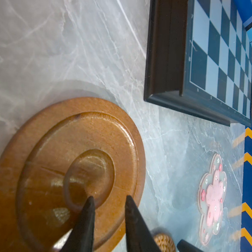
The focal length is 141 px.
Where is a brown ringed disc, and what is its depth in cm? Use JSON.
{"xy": [66, 153], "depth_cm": 8.6}
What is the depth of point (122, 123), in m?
0.11
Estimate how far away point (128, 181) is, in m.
0.12
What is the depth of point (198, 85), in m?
0.13
